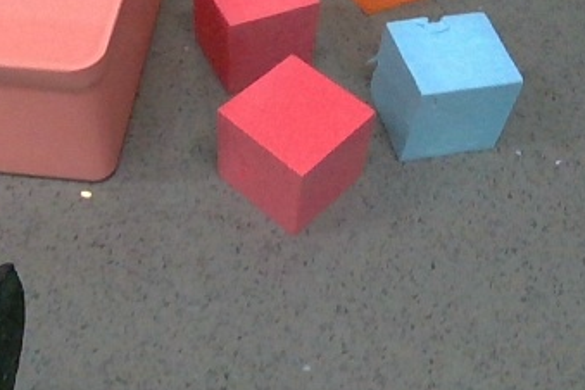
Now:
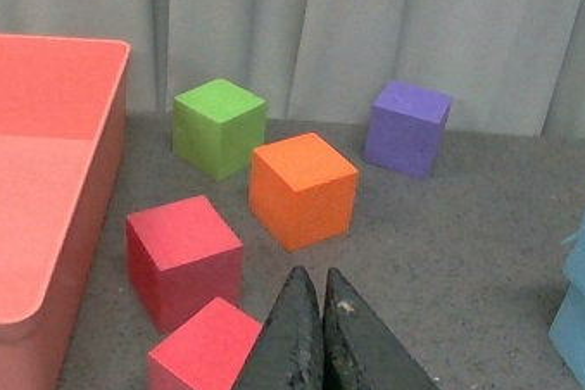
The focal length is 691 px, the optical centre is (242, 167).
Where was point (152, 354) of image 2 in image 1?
[222, 111]
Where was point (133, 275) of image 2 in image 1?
[200, 31]
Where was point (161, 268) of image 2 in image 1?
[231, 23]
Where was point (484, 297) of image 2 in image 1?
[578, 72]
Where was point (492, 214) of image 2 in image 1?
out of view
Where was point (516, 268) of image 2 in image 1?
out of view
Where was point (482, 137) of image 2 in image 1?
out of view
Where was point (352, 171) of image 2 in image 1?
out of view
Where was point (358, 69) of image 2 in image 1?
out of view
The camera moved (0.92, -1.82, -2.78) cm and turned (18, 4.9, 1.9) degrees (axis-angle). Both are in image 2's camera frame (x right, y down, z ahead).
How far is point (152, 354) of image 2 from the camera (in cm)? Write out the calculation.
Same point in image 1: (222, 111)
Lens distortion: small
Without the rotation = (222, 111) rotated by (-18, -4.9, -1.9) degrees = (163, 333)
Disparity in y = 333 - 354 = -21 px
Pixels from centre = 333 - 167 = 166 px
Depth = (focal length × move down - pixels from centre × move ahead) / disparity = (691 × (-1.82) - 166 × (-2.78)) / (-21) = (-1257.62 - (-461.48)) / (-21) = -796.14 / (-21) = 37.9 cm
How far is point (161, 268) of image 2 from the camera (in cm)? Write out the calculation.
Same point in image 1: (231, 23)
Lens distortion: small
Without the rotation = (231, 23) rotated by (-18, -4.9, -1.9) degrees = (171, 244)
Disparity in y = 244 - 268 = -24 px
Pixels from centre = 244 - 167 = 77 px
Depth = (focal length × move down - pixels from centre × move ahead) / disparity = (691 × (-1.82) - 77 × (-2.78)) / (-24) = (-1257.62 - (-214.06)) / (-24) = -1043.56 / (-24) = 43.5 cm
